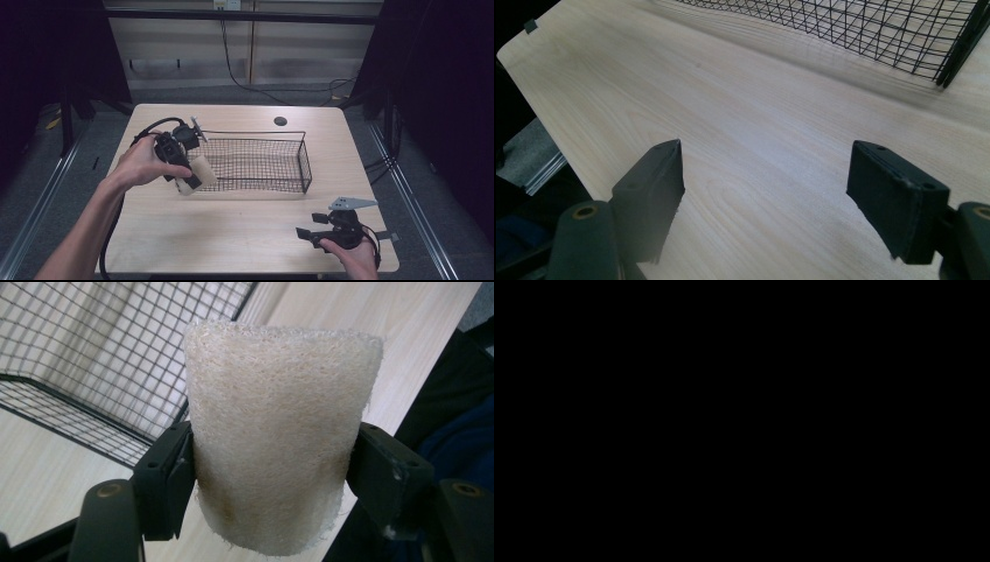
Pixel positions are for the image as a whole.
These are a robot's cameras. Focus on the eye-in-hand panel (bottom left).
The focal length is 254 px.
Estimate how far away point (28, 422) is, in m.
0.242
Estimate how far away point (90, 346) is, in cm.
24.4
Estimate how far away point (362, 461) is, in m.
0.086
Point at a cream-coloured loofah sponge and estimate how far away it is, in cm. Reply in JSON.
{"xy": [273, 439], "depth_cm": 7.0}
